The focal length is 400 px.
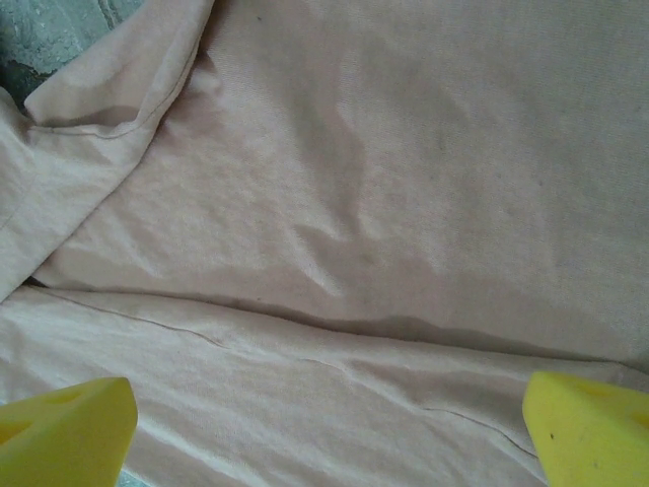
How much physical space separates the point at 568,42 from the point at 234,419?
22.9 cm

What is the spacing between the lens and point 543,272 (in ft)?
0.47

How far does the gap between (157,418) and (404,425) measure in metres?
0.16

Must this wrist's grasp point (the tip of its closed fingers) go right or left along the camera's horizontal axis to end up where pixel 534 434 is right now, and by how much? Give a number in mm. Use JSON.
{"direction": "right", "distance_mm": 48}

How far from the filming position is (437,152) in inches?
5.84

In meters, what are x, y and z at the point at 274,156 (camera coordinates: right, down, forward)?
(-0.023, -0.038, 0.174)

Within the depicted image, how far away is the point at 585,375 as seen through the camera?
0.471ft

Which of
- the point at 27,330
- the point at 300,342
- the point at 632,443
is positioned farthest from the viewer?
the point at 27,330

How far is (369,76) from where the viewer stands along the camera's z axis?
0.496 ft

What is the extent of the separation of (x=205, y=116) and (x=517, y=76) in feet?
0.43

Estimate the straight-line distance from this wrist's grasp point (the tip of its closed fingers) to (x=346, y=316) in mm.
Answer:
86

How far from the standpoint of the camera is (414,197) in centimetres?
15.5

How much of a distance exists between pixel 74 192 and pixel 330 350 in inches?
6.50

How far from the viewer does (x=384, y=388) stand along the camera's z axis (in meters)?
0.18

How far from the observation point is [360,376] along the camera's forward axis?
18.3 centimetres

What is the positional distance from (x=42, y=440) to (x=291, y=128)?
0.14 m

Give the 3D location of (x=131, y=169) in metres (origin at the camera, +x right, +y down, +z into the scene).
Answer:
(-0.101, -0.038, 0.205)

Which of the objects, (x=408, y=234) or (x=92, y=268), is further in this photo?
(x=92, y=268)

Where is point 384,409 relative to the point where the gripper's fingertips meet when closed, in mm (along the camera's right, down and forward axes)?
(26, 41, 89)

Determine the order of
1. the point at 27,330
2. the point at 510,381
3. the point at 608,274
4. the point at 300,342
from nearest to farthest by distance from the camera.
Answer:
the point at 608,274
the point at 510,381
the point at 300,342
the point at 27,330

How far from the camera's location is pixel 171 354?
0.751ft

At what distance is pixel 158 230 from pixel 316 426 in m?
0.13

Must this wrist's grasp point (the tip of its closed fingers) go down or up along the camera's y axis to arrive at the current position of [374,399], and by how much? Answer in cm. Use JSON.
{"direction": "down", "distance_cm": 3.7}

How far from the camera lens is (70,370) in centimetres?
27.3

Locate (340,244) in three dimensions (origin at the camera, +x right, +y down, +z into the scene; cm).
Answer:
(0.6, 0.0, 17.2)

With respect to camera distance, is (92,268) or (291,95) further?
(92,268)

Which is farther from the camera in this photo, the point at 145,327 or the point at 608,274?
the point at 145,327
